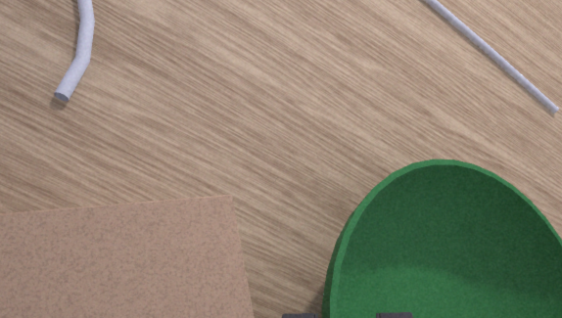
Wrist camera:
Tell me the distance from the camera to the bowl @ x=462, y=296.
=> 0.252 m.
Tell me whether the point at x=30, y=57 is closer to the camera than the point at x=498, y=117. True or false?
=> True.
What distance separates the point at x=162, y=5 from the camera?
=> 0.254 m.
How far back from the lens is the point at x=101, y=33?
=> 0.235 m.
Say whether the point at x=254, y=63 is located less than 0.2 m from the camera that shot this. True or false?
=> False.
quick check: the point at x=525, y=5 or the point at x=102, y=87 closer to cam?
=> The point at x=102, y=87.
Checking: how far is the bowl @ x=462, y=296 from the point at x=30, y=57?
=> 0.246 m.
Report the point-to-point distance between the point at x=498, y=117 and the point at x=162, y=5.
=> 0.241 m.
